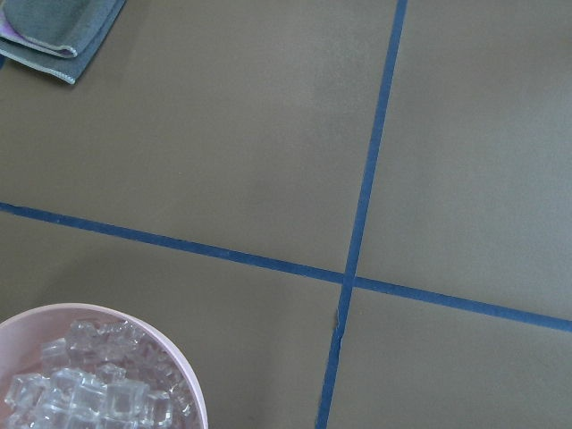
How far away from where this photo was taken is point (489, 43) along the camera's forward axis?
1.391ft

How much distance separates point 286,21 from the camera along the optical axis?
43.5cm

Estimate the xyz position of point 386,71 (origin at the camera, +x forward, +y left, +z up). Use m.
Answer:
(0.423, -0.102, 0.144)

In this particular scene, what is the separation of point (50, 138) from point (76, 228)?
98 millimetres

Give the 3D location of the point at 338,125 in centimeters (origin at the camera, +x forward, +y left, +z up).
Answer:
(41.5, -5.1, 8.8)

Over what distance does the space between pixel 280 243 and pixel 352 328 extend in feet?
0.341

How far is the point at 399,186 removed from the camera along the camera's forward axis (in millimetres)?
403

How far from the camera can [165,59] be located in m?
0.432

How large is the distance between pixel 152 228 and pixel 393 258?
0.235 m

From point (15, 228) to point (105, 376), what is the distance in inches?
7.16

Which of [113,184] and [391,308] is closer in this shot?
[391,308]

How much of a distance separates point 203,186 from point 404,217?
199mm

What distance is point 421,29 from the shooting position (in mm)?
429

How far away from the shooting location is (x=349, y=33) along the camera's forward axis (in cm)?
43.0

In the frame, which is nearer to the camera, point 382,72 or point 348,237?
point 348,237

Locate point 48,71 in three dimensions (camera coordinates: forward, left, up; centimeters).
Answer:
(42.2, 24.4, 14.5)

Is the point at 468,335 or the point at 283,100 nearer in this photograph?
the point at 468,335

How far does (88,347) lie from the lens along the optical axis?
34.5 cm

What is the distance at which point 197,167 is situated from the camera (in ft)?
1.354

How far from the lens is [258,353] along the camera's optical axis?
1.255ft

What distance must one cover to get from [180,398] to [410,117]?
1.087ft
